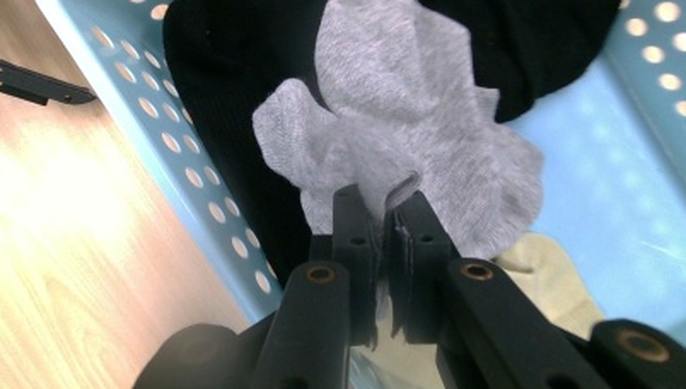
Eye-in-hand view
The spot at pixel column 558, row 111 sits 0.195 meters from the camera.
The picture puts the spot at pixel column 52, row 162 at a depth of 0.203 meters.
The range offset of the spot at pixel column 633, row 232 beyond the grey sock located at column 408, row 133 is 0.037 meters.
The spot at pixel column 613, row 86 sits 0.193 meters from the camera.
